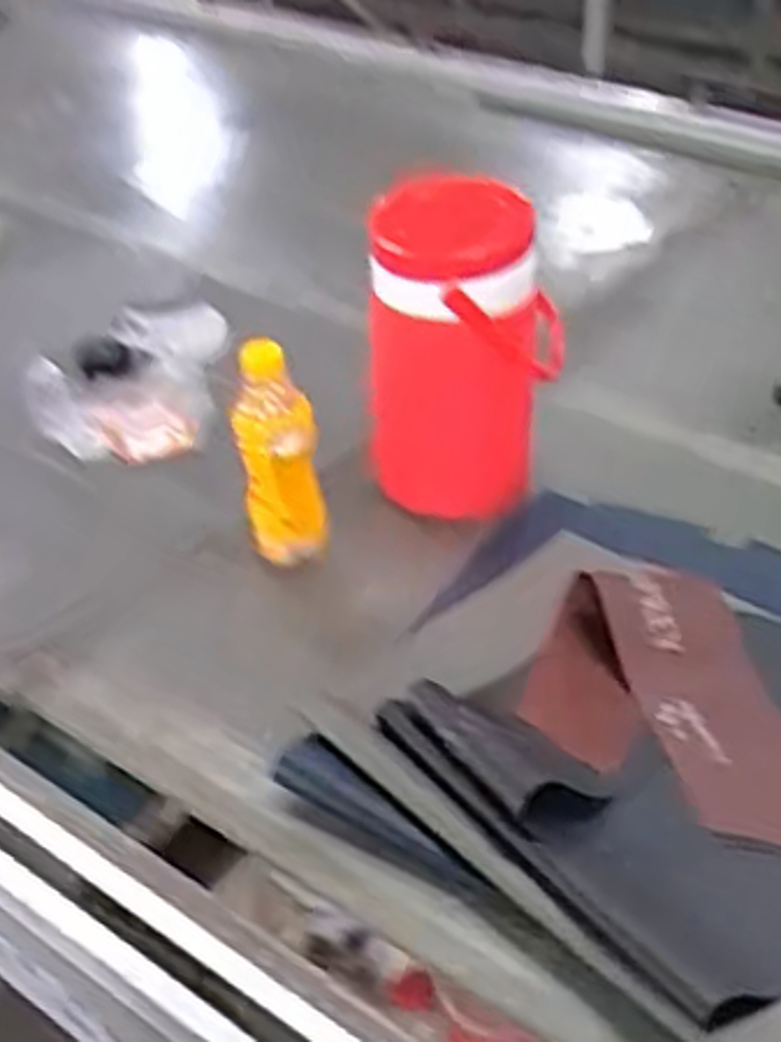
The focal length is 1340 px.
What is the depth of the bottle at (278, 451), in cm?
102.7
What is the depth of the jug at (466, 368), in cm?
108.5
